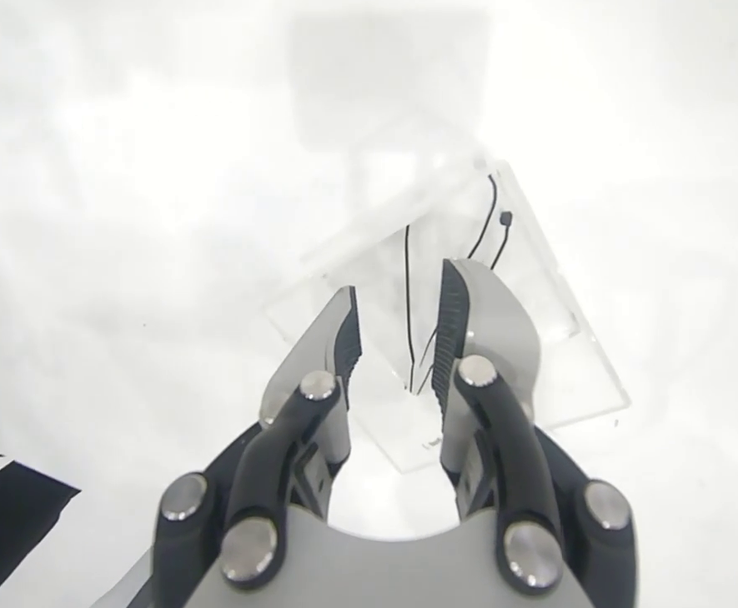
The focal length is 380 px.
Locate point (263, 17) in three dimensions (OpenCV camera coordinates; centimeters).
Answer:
(-3.5, -9.7, 12.3)

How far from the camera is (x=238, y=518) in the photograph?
6.6 centimetres

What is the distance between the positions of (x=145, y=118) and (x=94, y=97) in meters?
0.021

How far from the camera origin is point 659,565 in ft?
0.692

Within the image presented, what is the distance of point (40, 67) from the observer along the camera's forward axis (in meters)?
0.148

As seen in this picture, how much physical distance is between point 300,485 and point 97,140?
165 millimetres

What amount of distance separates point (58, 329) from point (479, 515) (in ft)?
0.815

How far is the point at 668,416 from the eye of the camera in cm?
16.4

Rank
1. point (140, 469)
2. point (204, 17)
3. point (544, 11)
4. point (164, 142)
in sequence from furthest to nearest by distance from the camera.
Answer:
point (140, 469), point (164, 142), point (204, 17), point (544, 11)

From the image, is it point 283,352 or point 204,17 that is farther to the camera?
point 283,352

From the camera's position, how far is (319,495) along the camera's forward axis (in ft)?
0.272

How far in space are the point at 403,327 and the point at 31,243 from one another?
187mm

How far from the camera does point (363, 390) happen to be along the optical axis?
19.6 cm

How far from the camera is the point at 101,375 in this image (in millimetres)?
235

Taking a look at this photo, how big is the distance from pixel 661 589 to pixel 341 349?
27.0 centimetres

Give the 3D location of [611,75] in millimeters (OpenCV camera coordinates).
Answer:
(78, -73, 109)

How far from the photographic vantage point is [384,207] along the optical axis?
14.7 centimetres

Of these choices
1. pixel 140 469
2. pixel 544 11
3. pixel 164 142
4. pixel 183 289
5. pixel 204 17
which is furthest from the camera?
pixel 140 469

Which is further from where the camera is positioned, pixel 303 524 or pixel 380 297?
pixel 380 297

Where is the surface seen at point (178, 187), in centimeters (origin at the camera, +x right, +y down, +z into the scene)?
(-8.0, -5.0, 16.1)

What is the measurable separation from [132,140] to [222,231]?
48mm

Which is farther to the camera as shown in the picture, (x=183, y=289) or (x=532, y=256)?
(x=183, y=289)

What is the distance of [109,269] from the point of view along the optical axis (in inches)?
7.55
